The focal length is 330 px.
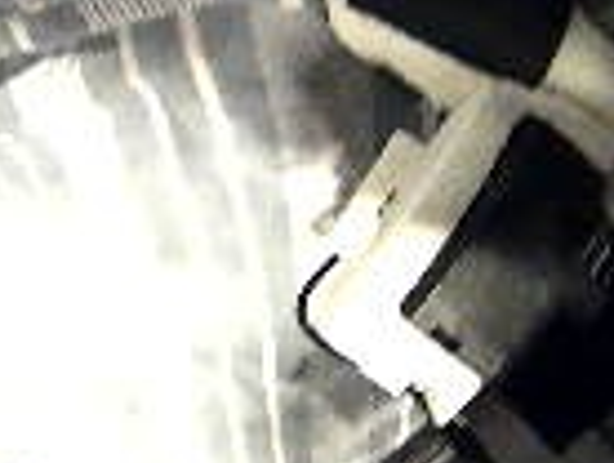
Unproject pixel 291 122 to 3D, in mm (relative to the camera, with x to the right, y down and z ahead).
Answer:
(-4, -32, 96)

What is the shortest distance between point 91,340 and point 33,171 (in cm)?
6.5

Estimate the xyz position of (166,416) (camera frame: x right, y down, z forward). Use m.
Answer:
(-0.051, 0.070, 0.108)

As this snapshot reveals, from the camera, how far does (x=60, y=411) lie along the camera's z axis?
11.1 centimetres

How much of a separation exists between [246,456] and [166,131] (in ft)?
0.391

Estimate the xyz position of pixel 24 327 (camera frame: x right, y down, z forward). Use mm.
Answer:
(-112, 37, 101)

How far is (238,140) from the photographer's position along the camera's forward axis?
0.312 feet

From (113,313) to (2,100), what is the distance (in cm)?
8.7

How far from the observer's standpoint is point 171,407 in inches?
4.22

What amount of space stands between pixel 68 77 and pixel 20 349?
11.0 centimetres

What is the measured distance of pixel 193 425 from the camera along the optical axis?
108 mm

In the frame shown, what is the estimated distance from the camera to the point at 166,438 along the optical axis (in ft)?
0.360

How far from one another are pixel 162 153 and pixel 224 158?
0.064ft

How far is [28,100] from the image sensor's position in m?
0.086

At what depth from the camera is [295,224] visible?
0.097 meters

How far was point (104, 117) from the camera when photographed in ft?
0.299

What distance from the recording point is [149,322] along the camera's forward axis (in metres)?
0.102

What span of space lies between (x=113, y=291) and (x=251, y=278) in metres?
0.048
